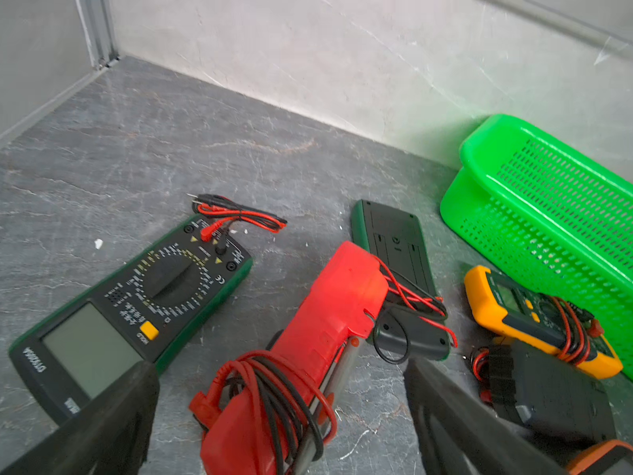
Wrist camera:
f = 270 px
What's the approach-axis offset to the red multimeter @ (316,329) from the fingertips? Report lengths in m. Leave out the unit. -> 0.066
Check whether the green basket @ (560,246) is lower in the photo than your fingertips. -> no
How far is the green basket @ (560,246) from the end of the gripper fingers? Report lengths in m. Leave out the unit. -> 0.363
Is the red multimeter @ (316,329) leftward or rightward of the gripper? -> right
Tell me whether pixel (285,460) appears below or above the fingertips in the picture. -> below
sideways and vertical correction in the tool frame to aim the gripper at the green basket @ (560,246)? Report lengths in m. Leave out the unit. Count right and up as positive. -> (0.305, -0.061)
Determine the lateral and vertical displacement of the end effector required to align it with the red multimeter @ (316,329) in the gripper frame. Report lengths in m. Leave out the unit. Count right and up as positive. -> (0.023, -0.048)
